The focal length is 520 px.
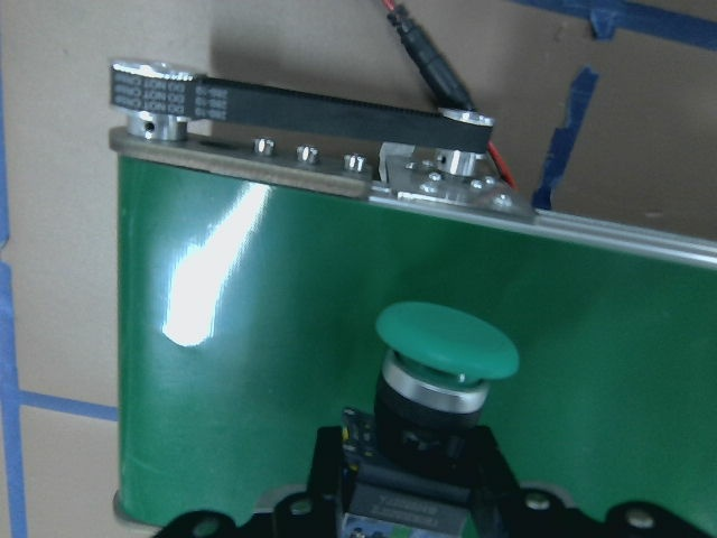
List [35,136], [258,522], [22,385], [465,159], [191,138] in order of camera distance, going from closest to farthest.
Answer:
[258,522], [191,138], [465,159], [35,136], [22,385]

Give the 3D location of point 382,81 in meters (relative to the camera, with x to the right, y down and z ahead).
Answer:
(0.009, -0.079, 0.215)

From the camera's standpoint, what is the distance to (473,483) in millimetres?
137

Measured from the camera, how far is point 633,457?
196mm

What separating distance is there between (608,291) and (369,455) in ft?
0.31

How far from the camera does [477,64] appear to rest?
212 millimetres

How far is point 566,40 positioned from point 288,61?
4.42 inches

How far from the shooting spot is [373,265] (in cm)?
17.0

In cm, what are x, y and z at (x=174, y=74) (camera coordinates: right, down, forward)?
(-5.5, -5.8, 15.2)

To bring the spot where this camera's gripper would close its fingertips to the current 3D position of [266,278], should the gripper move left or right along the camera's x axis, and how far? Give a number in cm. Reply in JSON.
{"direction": "left", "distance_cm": 4.4}

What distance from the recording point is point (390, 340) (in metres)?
0.15

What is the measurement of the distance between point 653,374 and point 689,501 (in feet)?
0.21

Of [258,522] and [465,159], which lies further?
[465,159]

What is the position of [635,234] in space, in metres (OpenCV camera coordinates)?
(0.088, -0.012, 0.167)

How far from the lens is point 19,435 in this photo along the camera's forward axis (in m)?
0.29

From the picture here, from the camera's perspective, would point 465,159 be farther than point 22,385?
No

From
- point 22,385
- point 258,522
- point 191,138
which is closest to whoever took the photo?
point 258,522

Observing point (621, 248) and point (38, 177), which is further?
point (38, 177)

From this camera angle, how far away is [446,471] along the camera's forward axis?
5.47 inches

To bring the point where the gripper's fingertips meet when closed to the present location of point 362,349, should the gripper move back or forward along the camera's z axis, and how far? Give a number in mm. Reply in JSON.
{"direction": "forward", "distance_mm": 21}

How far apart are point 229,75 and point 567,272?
154mm

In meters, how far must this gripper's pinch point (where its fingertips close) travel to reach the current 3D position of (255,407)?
0.06

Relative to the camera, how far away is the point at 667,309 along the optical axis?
0.17 metres

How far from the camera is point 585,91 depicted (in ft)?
0.71

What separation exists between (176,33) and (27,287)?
5.73 inches

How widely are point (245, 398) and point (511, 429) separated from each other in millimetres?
98

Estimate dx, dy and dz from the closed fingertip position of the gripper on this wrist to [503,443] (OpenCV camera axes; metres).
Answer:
(0.041, 0.007, 0.034)
